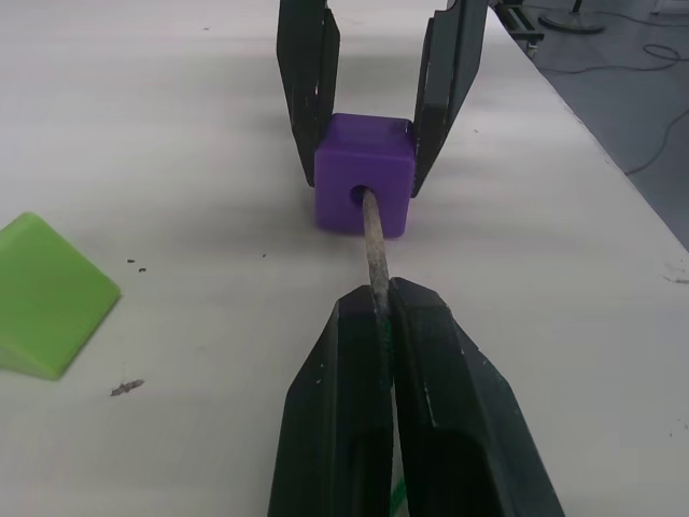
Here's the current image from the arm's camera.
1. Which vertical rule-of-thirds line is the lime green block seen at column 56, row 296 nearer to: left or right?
Left.
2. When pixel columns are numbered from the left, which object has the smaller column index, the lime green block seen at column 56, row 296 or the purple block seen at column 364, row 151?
The lime green block.
